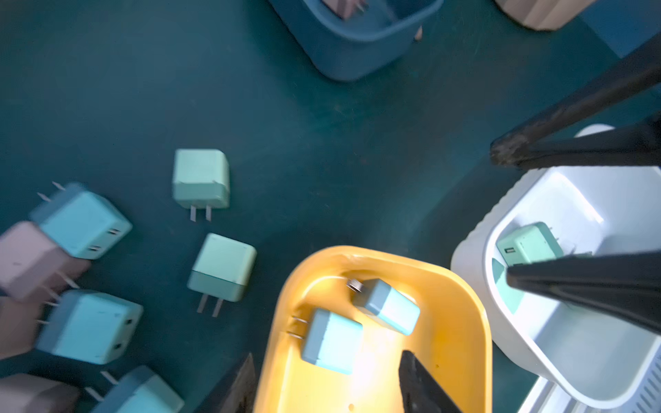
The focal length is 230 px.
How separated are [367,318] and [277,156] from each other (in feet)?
0.574

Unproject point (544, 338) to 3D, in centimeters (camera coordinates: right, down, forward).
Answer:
(22.7, 11.4, 23.9)

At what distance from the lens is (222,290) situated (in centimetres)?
18.3

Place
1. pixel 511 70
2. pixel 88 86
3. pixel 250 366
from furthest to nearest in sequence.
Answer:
pixel 511 70 > pixel 88 86 > pixel 250 366

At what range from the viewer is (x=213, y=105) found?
0.239 m

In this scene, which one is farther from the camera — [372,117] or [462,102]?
[462,102]

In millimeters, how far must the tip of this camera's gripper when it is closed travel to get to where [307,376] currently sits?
132

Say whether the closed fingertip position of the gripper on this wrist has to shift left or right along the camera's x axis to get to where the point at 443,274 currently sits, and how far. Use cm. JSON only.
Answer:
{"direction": "right", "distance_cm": 8.8}

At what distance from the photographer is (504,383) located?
230 millimetres

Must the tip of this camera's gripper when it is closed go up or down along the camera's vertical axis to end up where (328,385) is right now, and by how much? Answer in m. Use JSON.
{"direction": "down", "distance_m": 0.085}

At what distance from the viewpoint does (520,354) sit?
0.200 meters

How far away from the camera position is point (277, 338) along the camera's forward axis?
0.500 ft

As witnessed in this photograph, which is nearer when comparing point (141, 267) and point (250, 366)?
point (250, 366)

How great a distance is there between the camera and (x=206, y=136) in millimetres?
232

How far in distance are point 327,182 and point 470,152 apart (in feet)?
0.600

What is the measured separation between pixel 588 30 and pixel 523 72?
6.42 inches

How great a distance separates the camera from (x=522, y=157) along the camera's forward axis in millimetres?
111

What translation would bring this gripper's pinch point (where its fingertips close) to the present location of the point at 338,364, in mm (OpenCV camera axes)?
(9, 56, 88)

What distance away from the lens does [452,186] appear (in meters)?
0.268

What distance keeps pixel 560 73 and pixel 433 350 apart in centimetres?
40.9

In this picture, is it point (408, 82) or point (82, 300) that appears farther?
point (408, 82)

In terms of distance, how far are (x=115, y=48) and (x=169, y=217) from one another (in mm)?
177

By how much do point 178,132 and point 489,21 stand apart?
434 mm

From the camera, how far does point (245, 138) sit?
0.238 metres

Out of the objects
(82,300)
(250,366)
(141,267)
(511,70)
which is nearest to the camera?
(250,366)

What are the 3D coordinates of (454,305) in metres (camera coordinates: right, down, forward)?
(0.107, 0.067, 0.193)

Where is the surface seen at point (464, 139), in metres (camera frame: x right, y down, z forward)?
(0.170, -0.093, 0.283)
